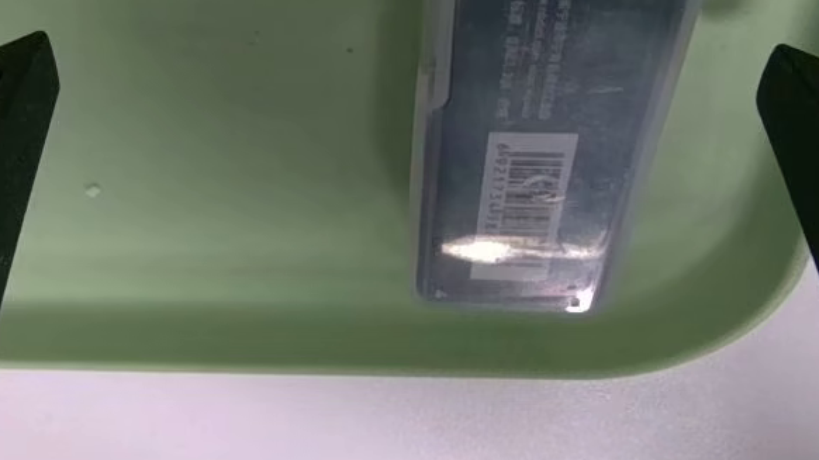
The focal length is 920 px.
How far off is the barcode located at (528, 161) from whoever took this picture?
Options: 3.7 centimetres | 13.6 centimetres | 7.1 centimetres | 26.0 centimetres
13.6 centimetres
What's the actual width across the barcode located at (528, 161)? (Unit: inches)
0.5 inches
